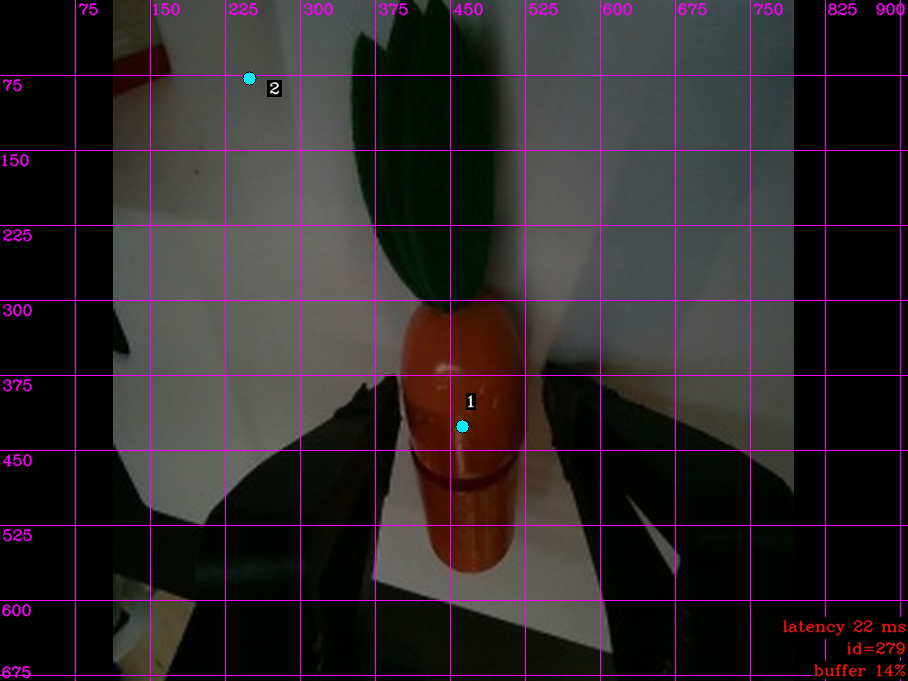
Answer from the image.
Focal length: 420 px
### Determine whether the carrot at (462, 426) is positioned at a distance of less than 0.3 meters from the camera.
yes

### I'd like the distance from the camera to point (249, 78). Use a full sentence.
Point (249, 78) is at a depth of 0.137 meters.

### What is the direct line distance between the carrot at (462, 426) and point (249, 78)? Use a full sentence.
Taking depth into account, the carrot at (462, 426) and point (249, 78) are 0.111 meters apart.

